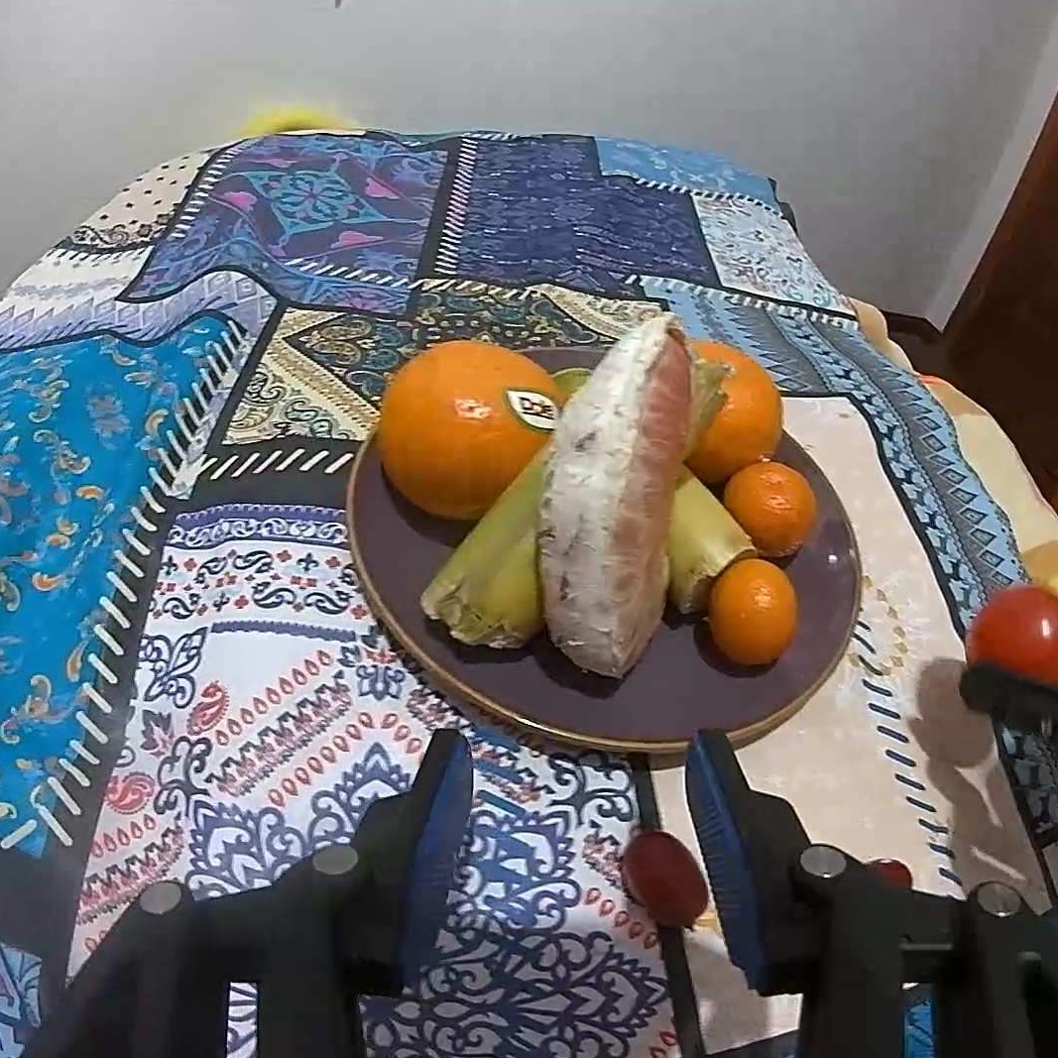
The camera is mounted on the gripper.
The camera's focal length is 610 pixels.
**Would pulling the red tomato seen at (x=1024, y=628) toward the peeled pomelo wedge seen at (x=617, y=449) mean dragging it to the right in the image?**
No

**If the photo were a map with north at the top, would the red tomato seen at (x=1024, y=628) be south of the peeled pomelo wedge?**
Yes

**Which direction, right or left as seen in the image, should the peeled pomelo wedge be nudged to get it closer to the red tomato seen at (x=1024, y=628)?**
Right

